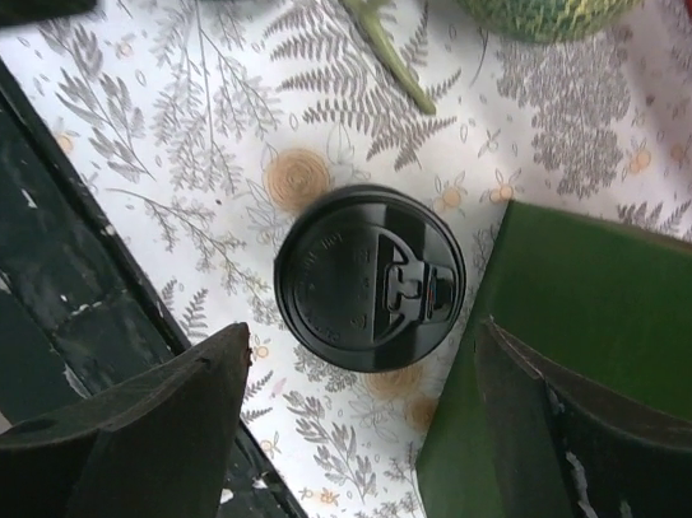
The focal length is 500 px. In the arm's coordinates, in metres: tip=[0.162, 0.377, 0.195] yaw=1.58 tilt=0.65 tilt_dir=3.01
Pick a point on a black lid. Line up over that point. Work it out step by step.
Black lid: pixel (370, 267)
Where the gripper would land: (346, 274)
Error right in the image ≈ 0.011 m
Error up in the image ≈ 0.003 m
Image right, in the arm's axes = (cos(yaw), sin(yaw)) = (cos(1.58), sin(1.58)) = (-0.009, 1.000)
Image up, in the arm's axes = (-sin(yaw), cos(yaw)) = (-1.000, -0.009)
Move = error right · image right + error up · image up = 0.011 · (-0.009, 1.000) + 0.003 · (-1.000, -0.009) = (-0.003, 0.011) m
New position = tip + move = (0.162, 0.377) + (-0.003, 0.011) = (0.159, 0.388) m
Distance to move = √((-0.003)² + 0.011²) = 0.011 m
Lined up already (within 0.02 m)? 0.011 < 0.02, so yes
